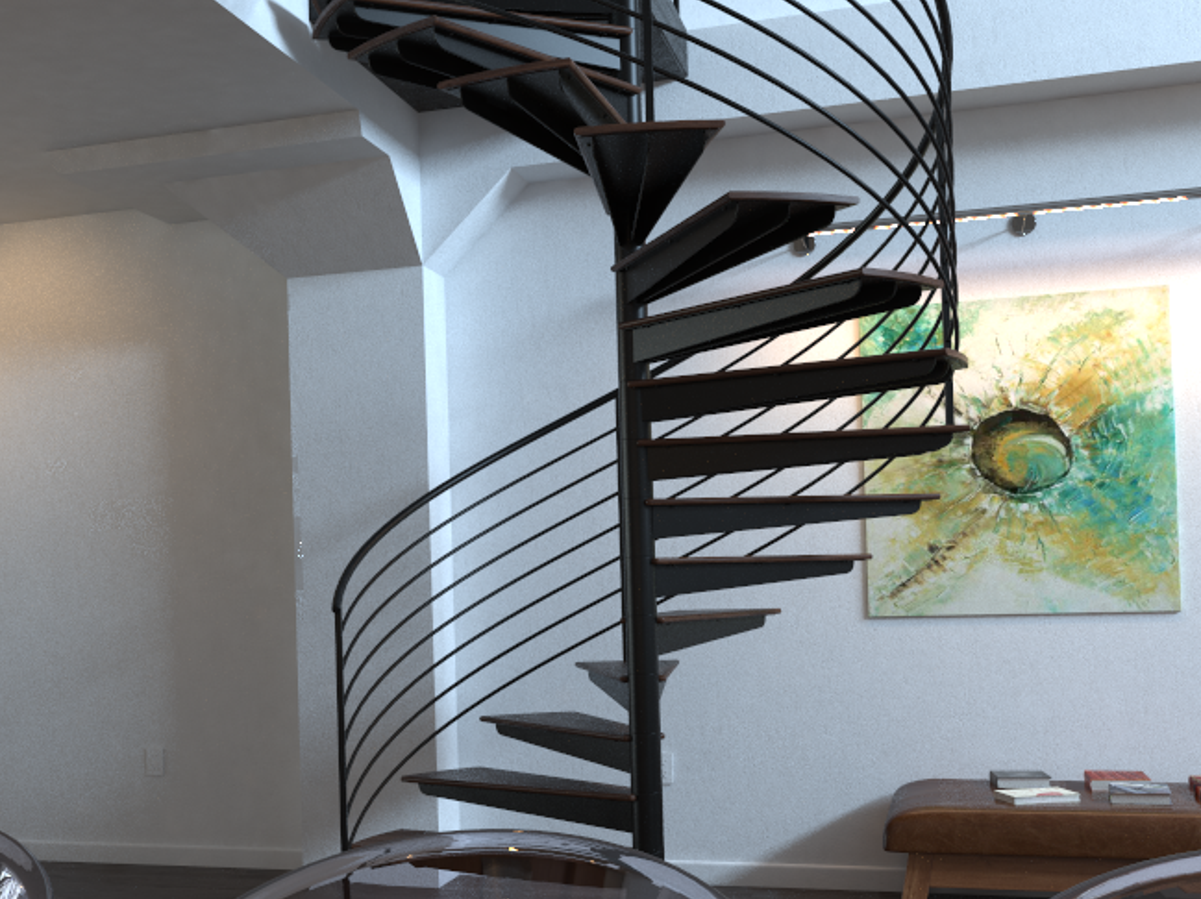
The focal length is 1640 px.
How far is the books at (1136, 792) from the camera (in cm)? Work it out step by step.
Edge pixels: (1108, 793), (1171, 793)
True size ≈ 21.1 cm
Size in pixels = 1171 - 1108 = 63 px
Distance = focal length * true size / size in pixels = 1640 * 21.1 / 63 = 549.3 cm
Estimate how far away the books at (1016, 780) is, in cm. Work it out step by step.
Edge pixels: (989, 780), (1051, 780)
True size ≈ 22.6 cm
Size in pixels = 1051 - 989 = 62 px
Distance = focal length * true size / size in pixels = 1640 * 22.6 / 62 = 597.8 cm
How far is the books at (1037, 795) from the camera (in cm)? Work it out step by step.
Edge pixels: (997, 798), (1081, 795)
True size ≈ 28.5 cm
Size in pixels = sqrt((1081 - 997)^2 + (798 - 795)^2) = 84 px
Distance = focal length * true size / size in pixels = 1640 * 28.5 / 84 = 556.4 cm
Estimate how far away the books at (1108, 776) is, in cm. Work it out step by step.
Edge pixels: (1084, 778), (1149, 779)
True size ≈ 23.2 cm
Size in pixels = sqrt((1149 - 1084)^2 + (779 - 778)^2) = 65 px
Distance = focal length * true size / size in pixels = 1640 * 23.2 / 65 = 585.4 cm
